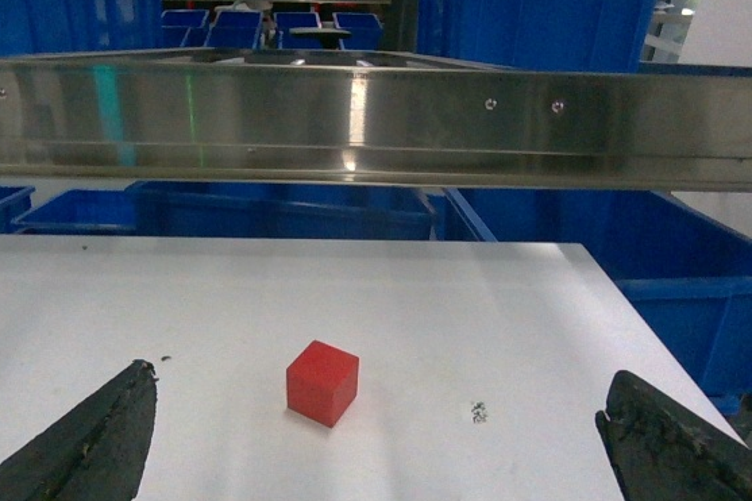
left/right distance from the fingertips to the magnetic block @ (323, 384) Left 0.7 in
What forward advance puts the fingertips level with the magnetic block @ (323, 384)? 6.8 in
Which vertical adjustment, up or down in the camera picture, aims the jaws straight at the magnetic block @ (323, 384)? Down
